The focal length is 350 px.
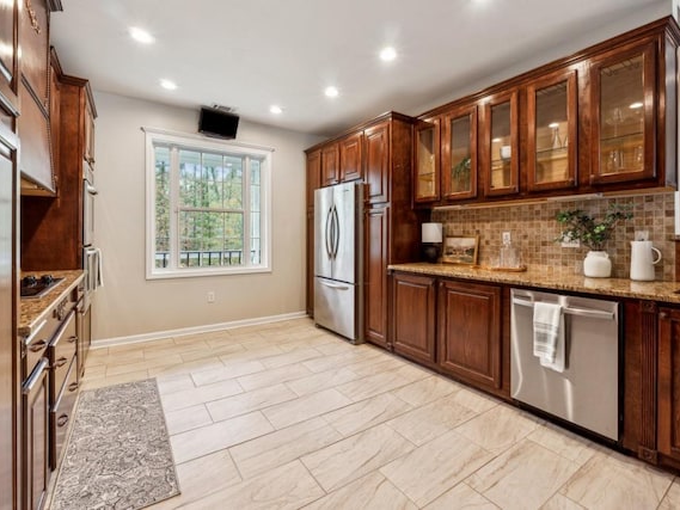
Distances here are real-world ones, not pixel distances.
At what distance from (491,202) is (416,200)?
2.80 feet

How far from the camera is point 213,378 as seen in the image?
121 inches

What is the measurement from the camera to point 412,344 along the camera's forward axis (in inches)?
131

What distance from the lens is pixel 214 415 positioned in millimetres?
2474

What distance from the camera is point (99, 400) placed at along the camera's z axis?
266 cm

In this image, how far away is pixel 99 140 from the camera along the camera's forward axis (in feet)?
12.6

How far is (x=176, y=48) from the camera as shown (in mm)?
2944

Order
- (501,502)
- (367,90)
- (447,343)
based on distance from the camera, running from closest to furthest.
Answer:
1. (501,502)
2. (447,343)
3. (367,90)

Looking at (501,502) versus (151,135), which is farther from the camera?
(151,135)

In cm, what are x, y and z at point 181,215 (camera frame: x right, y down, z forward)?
(-193, -48, 441)

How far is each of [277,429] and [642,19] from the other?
3596 millimetres

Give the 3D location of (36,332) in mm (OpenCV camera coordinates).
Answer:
(-1165, 299, 1415)

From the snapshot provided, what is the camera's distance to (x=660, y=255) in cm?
223

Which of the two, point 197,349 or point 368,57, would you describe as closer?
point 368,57

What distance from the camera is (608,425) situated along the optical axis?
6.37ft

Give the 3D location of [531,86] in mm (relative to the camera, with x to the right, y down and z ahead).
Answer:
(1455, -1279, 2607)

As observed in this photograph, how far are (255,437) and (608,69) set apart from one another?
326 cm

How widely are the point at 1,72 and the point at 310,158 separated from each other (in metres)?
4.12

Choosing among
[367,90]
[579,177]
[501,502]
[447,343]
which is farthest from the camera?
[367,90]

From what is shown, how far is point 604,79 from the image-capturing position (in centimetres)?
225

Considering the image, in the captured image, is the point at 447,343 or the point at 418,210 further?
the point at 418,210

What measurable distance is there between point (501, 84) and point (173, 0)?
2.45m

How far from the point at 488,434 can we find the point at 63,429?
7.85ft
